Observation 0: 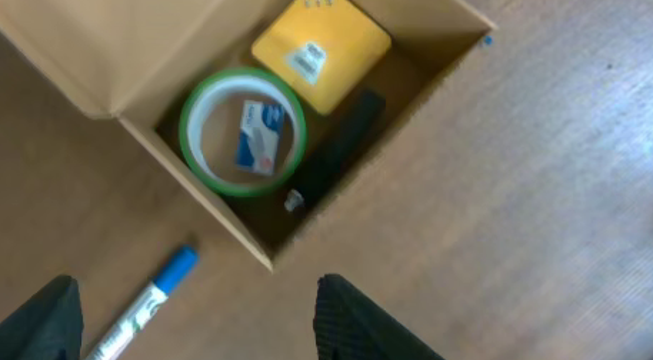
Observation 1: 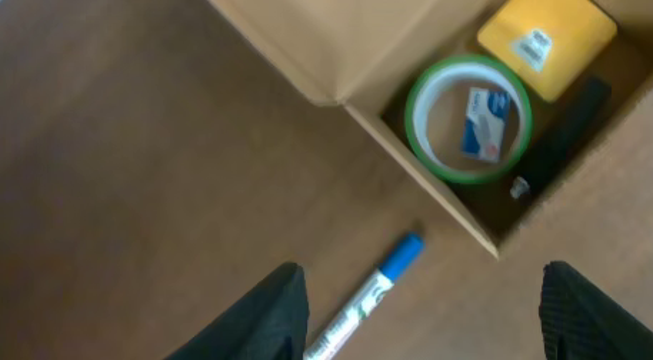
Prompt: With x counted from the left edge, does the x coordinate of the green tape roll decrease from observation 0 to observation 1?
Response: no

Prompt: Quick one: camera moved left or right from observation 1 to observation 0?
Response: right

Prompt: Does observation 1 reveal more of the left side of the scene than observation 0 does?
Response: yes

